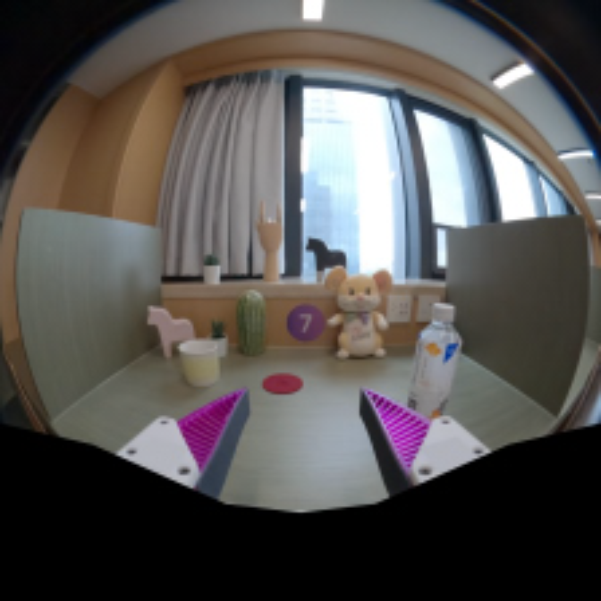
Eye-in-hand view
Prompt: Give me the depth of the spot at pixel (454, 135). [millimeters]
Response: 1172 millimeters.

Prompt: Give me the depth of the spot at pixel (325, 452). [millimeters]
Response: 288 millimeters.

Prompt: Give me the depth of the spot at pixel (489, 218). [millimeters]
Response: 1167 millimeters.

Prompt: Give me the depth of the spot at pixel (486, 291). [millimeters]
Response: 482 millimeters.

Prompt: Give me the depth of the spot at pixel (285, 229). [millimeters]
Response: 1153 millimeters.

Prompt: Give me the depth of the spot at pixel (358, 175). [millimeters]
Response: 1254 millimeters.

